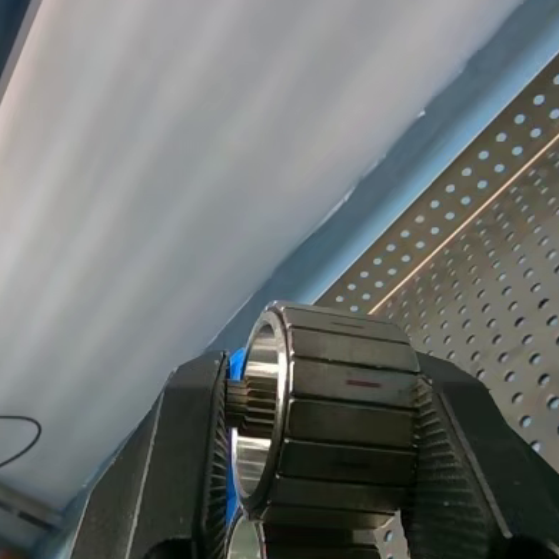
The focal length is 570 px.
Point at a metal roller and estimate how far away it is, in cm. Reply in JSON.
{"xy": [320, 408], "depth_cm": 8.1}
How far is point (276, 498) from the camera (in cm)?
8.4
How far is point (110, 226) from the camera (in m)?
0.755
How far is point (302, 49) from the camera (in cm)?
59.6
